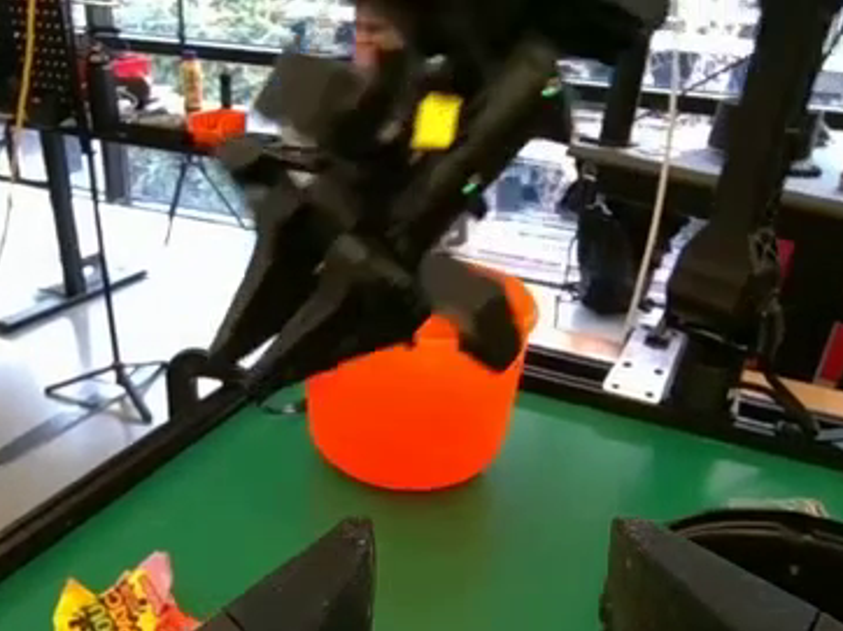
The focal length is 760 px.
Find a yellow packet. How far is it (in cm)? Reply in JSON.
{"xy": [101, 622], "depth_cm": 40.0}
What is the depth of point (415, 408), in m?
0.491
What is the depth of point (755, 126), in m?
0.537
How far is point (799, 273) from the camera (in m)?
0.923
